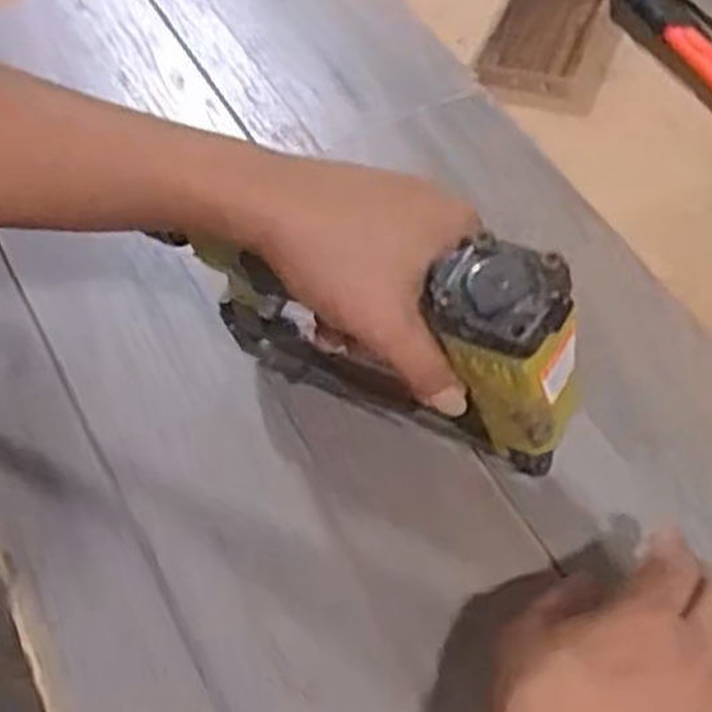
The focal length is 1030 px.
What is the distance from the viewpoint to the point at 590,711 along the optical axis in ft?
1.18

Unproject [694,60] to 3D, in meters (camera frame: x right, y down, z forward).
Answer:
(0.205, -0.178, 0.618)

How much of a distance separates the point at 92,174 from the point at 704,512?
1.023ft

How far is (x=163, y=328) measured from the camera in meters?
0.58

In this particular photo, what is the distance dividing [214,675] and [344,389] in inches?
5.78

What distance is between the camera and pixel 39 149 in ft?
1.18

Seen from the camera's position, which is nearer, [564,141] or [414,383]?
[414,383]

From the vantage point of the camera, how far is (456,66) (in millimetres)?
675

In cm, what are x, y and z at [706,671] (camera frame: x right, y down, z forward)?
(13.3, 12.0, 37.7)

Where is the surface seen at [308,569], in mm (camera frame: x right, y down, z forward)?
(-22, 101, 481)

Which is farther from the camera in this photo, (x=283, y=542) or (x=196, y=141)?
(x=283, y=542)

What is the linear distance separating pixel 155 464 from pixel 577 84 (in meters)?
0.35

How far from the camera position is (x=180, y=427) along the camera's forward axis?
0.55m

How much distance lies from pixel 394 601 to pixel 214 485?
115 mm

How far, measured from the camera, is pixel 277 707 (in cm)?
44.8

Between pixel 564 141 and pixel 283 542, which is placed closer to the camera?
pixel 283 542

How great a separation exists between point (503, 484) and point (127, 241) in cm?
26.7

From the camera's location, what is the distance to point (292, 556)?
0.49 metres

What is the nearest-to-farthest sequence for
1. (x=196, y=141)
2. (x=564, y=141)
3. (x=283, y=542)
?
(x=196, y=141), (x=283, y=542), (x=564, y=141)

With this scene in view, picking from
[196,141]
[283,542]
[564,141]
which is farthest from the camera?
[564,141]

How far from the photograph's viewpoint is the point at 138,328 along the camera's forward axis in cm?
58.5

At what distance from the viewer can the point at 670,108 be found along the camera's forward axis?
623mm

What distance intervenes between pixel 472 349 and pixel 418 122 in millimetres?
316
